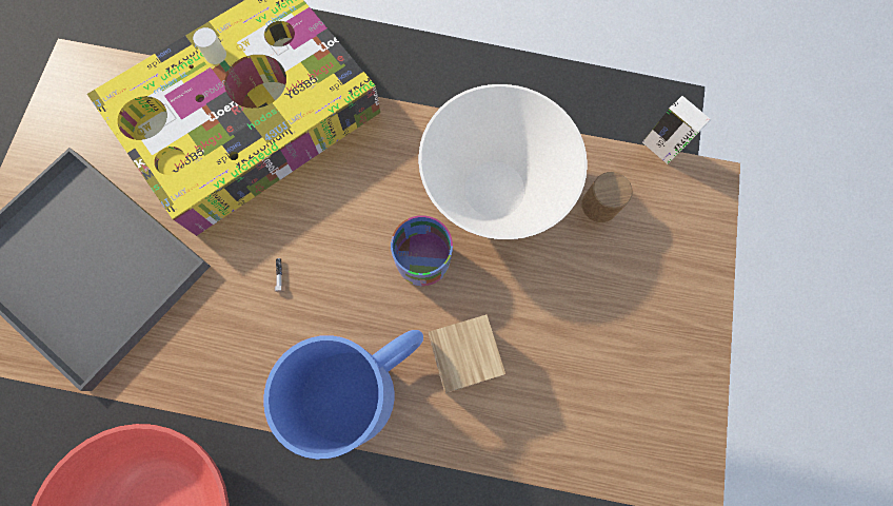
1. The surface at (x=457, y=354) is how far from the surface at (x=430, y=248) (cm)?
10.1
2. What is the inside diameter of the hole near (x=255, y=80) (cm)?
5.1
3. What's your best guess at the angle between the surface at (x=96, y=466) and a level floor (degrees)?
57
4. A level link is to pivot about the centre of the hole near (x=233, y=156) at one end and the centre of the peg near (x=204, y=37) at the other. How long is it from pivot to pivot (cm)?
9.5
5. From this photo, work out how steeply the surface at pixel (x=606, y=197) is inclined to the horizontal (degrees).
1
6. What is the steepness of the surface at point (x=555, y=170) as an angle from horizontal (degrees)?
59
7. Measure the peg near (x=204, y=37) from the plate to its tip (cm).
2.3
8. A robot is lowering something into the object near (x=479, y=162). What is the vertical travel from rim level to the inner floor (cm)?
6.1
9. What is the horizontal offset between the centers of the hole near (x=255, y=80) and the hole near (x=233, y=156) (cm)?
6.8
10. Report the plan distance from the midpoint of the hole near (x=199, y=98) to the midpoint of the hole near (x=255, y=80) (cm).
4.7
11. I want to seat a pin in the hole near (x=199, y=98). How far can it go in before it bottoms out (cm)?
0.6
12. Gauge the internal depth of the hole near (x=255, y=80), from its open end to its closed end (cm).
4.1
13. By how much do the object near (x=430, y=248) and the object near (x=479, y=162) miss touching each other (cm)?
0.9
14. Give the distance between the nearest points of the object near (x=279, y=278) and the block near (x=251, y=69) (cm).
5.9
